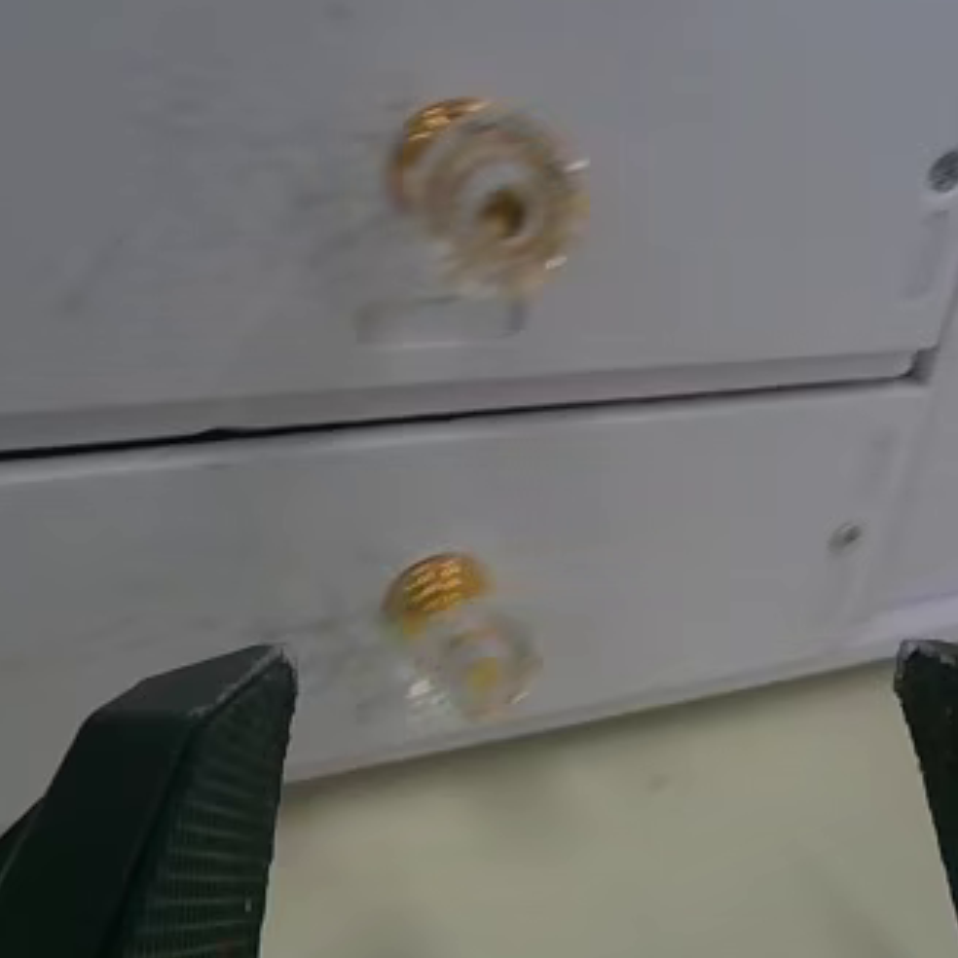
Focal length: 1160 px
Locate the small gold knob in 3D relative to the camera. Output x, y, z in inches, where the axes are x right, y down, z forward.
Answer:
(-0.1, -1.5, 4.7)
